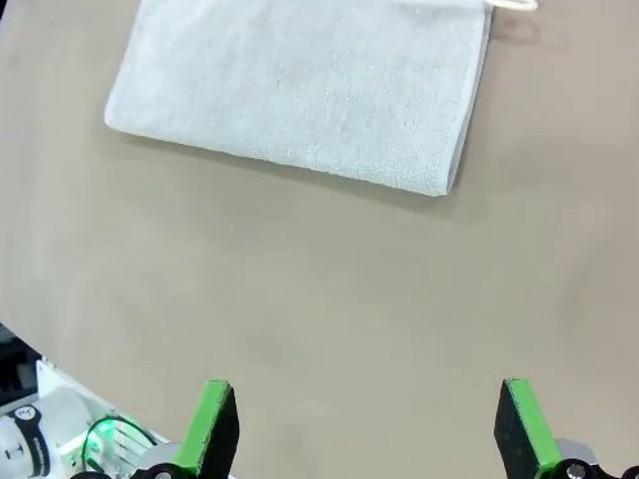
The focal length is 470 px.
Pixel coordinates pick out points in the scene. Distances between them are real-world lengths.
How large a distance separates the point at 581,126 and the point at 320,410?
0.314 metres

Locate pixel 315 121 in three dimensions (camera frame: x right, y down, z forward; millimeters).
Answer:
(-4, -96, 371)

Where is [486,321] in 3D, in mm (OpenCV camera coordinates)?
(124, 60, 328)

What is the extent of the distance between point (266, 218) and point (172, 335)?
16.4 centimetres

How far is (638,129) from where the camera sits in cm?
27.4

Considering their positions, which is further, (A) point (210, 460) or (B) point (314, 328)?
(B) point (314, 328)

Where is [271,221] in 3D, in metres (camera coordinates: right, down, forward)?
(-0.041, -0.016, 0.398)

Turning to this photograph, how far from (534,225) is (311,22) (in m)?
0.246

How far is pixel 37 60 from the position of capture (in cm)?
54.0

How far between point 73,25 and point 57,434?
2.059 feet

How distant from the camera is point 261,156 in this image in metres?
0.387

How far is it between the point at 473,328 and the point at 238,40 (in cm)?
32.4

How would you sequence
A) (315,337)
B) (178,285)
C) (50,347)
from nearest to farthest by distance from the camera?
(315,337) < (178,285) < (50,347)

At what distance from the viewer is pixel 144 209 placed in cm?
45.8

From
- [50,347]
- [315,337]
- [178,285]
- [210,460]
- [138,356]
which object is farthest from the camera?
[50,347]

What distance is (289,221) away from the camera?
390mm

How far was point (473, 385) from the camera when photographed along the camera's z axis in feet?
1.094

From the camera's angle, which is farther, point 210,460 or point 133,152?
point 133,152

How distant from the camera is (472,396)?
1.095 feet

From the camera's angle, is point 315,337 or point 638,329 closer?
point 638,329

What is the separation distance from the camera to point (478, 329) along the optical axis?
0.330 m

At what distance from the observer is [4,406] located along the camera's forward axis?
164.6 centimetres

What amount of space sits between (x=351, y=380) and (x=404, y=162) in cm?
18.3
